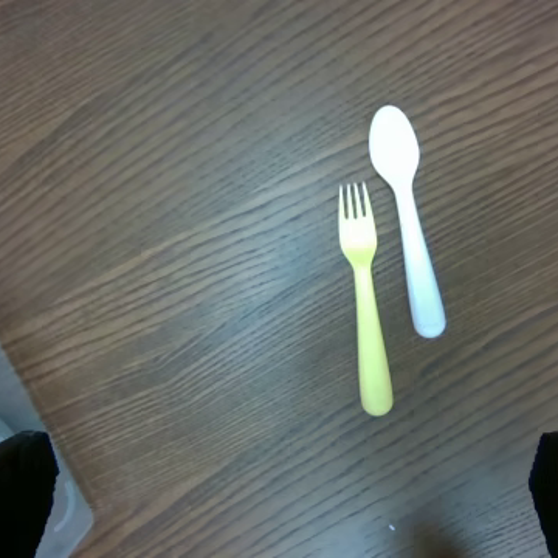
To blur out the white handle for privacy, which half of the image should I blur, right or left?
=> right
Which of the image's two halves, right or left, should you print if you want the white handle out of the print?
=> left
